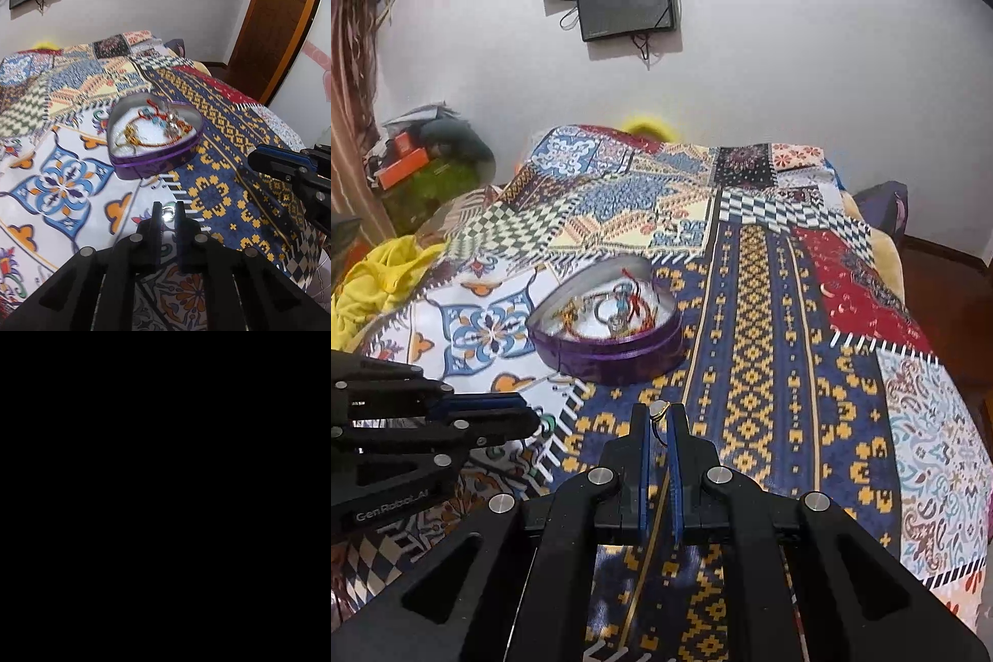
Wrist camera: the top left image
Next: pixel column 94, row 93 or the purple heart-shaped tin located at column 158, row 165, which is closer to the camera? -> purple heart-shaped tin located at column 158, row 165
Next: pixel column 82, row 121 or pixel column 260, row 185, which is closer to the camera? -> pixel column 260, row 185
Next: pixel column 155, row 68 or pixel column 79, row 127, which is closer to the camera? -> pixel column 79, row 127
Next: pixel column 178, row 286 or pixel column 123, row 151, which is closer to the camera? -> pixel column 178, row 286
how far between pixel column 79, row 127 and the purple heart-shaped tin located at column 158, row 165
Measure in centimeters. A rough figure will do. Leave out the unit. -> 12
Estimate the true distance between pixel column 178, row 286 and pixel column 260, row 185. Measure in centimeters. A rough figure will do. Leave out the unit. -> 13
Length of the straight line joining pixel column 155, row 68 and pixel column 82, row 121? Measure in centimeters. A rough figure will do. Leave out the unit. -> 19
